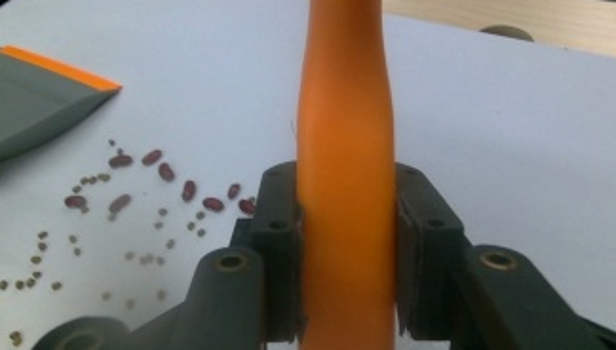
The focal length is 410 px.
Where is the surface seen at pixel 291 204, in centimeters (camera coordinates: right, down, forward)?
(-0.3, 0.6, 8.5)

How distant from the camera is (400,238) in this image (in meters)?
0.085

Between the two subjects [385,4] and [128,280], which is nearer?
[128,280]

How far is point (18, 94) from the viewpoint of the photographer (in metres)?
0.371

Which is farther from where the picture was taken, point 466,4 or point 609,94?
point 466,4

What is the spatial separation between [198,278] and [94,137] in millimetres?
305

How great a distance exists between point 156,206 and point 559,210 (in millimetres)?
249

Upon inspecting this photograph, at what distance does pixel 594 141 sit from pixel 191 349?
28.7 cm

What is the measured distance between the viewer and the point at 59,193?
297 mm

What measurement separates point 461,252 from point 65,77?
0.402 m

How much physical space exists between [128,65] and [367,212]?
361mm

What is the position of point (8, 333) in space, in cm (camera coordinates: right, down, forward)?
(-17.6, 9.4, 23.8)

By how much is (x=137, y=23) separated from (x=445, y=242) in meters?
0.430

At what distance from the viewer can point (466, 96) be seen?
0.974 ft

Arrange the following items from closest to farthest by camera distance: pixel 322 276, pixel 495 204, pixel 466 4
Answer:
pixel 322 276 → pixel 495 204 → pixel 466 4

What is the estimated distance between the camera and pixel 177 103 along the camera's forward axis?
0.335 m

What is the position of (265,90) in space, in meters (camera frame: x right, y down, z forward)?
(-0.034, -0.068, 0.330)

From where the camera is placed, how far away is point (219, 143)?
303 millimetres

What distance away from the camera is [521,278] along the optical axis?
0.214 feet

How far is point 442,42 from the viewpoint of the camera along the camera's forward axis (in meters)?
0.335

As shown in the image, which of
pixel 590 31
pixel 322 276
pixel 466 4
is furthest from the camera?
pixel 466 4

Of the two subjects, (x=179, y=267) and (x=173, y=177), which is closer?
(x=179, y=267)

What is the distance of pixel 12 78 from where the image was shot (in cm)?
38.5
